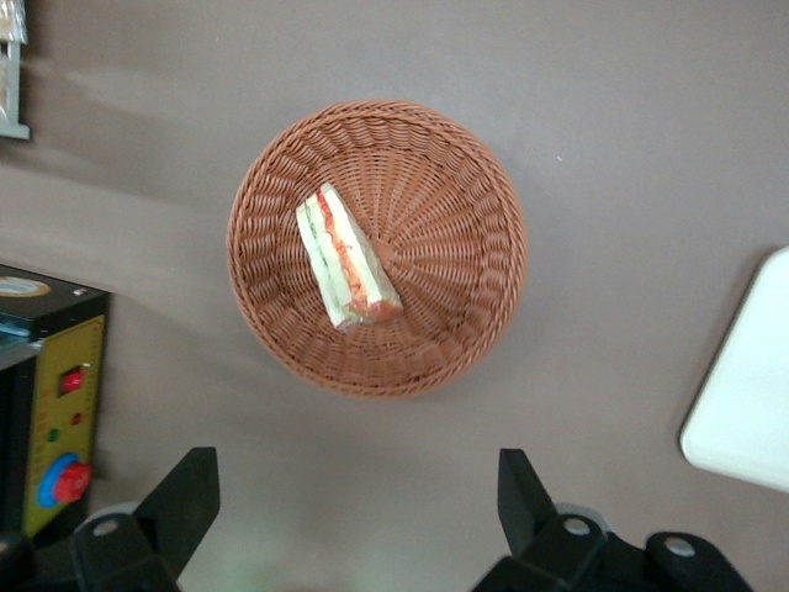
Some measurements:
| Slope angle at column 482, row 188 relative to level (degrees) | 63 |
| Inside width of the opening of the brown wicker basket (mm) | 276 |
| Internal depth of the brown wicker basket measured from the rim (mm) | 39 |
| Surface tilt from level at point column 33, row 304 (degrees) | 89 |
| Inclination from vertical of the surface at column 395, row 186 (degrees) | 83 |
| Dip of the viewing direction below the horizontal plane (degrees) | 77 |
